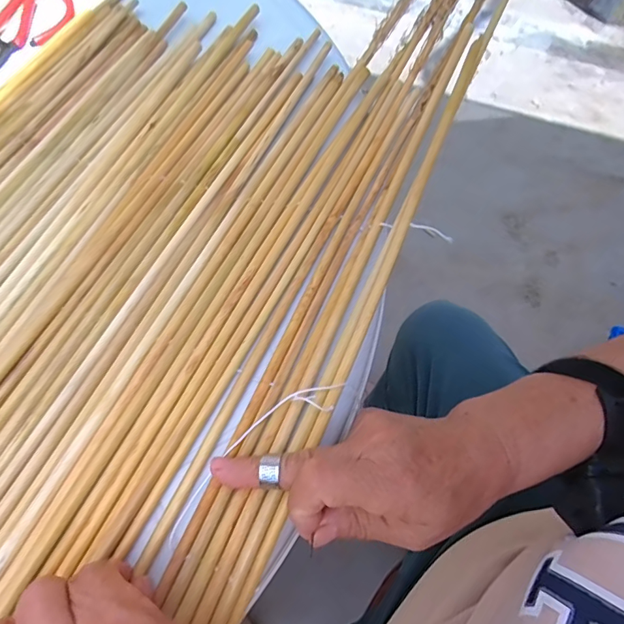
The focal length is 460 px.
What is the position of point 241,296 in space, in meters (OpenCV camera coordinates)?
(-0.046, -0.010, 0.304)

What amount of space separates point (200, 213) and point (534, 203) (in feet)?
3.65

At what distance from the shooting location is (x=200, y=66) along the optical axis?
396 millimetres

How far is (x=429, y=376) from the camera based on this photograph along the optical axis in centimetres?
53.2

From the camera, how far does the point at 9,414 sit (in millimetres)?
264

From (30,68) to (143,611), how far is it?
42.5 centimetres

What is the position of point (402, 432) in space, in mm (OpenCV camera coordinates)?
(48, 63, 243)

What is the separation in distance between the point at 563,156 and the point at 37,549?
1371mm

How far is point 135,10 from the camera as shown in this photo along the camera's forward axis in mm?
429

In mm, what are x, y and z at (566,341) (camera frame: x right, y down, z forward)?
(570, 65, 1036)

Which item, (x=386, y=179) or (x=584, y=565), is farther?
(x=386, y=179)

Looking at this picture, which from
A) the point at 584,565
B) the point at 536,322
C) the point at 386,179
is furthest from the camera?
the point at 536,322

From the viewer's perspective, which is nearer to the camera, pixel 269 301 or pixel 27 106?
pixel 269 301

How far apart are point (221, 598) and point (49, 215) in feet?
0.89

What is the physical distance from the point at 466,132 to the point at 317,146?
41.60 inches

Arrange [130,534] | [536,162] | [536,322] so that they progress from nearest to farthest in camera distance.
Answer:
[130,534] → [536,322] → [536,162]

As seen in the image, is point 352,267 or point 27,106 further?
point 27,106

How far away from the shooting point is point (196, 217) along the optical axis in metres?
0.33

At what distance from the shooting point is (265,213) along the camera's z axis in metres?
0.34

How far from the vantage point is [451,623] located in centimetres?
31.3

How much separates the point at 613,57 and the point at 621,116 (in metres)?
0.17

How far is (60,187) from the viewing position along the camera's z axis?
33.7 cm

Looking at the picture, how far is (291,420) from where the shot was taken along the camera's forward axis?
0.27 meters
